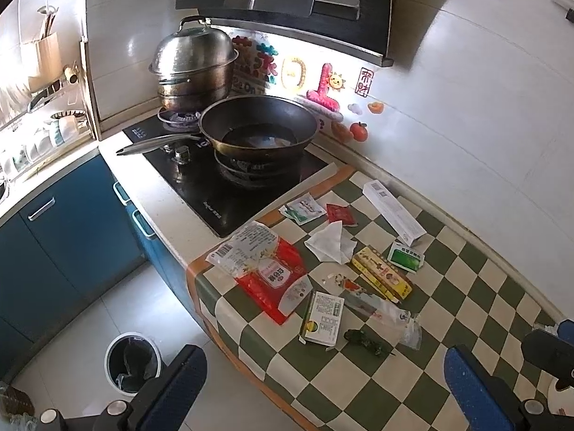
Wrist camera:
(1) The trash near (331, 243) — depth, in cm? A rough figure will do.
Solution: 61 cm
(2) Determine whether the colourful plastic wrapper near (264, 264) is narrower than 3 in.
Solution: No
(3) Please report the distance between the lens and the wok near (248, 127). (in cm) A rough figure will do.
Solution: 73 cm
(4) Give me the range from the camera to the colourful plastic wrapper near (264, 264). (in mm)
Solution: 544 mm
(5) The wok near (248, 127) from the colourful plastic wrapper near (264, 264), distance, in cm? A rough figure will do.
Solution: 44 cm
